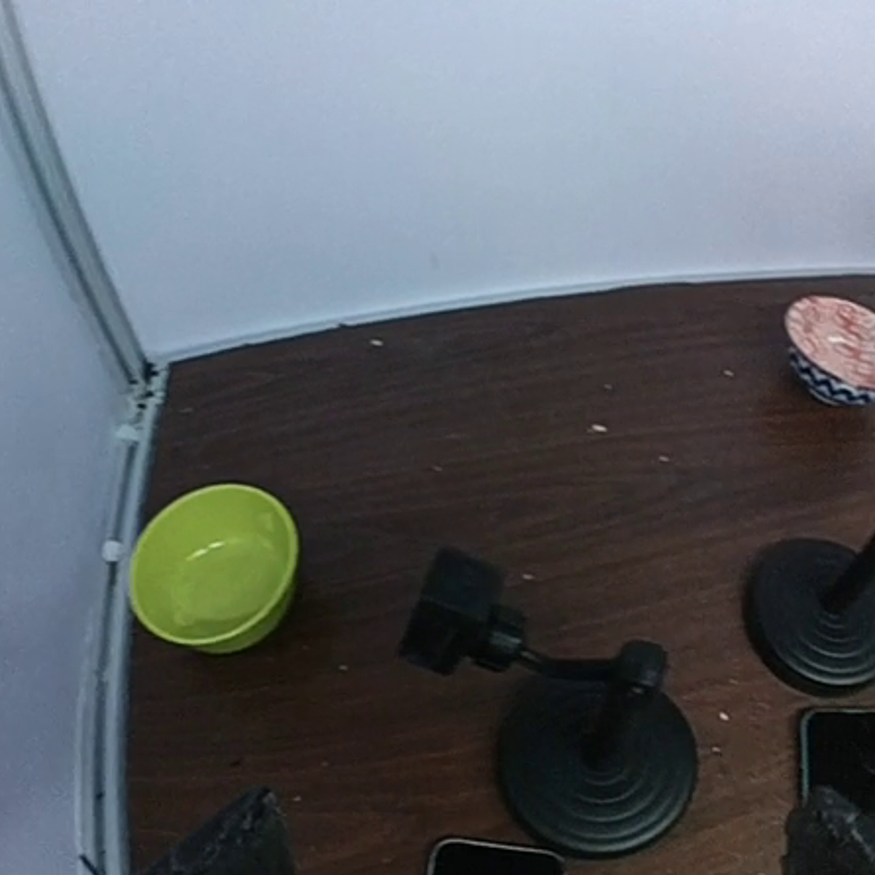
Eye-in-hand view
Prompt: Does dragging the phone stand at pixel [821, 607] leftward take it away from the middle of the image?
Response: no

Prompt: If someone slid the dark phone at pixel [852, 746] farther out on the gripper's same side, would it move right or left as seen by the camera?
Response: right

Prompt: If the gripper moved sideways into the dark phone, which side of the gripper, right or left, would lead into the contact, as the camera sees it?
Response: right

